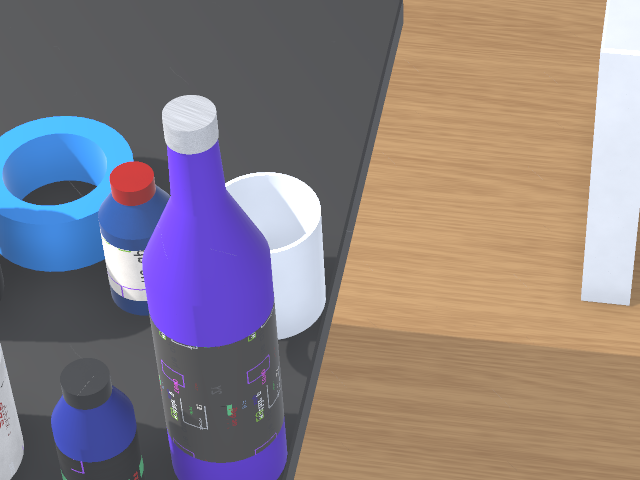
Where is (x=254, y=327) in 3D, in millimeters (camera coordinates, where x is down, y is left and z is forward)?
(52, 39, 1163)

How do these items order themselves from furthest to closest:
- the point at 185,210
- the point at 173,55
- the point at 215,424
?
the point at 173,55, the point at 215,424, the point at 185,210

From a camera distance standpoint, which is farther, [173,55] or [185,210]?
[173,55]

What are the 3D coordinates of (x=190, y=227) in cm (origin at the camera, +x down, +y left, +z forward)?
(-0.7, 7.3, 111.5)

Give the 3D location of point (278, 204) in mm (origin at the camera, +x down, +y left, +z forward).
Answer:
(-25, 29, 1372)

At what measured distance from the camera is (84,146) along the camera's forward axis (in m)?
1.45

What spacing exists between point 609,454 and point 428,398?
0.773ft

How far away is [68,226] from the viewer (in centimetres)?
138.6

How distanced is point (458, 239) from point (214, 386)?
148.6cm

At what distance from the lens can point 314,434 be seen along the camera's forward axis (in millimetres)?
2421

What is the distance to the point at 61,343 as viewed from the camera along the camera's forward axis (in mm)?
1367

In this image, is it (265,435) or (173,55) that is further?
(173,55)

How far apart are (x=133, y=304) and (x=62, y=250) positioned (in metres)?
0.07

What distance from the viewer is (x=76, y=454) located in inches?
47.08

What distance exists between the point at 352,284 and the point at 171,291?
1.47 meters

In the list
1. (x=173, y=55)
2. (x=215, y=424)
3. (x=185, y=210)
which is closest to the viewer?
(x=185, y=210)

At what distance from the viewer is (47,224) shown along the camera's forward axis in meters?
1.38

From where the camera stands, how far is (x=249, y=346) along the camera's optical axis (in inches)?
46.06

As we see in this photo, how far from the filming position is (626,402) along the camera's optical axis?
7.993ft

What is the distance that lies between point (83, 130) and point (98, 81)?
12.1cm

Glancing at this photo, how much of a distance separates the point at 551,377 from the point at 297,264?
120.2 cm

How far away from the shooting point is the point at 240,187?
1356 millimetres

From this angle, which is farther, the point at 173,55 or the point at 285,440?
the point at 173,55
